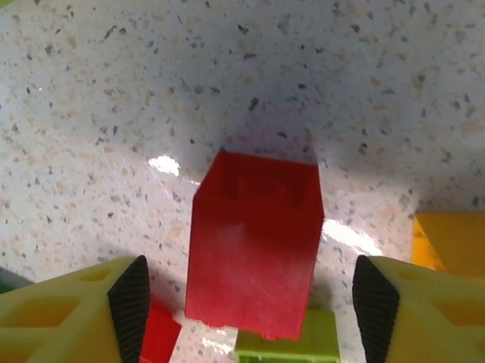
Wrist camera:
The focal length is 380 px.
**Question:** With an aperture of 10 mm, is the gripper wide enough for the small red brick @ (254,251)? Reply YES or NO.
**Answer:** NO

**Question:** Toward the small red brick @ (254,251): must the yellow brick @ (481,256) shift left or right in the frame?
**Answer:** left

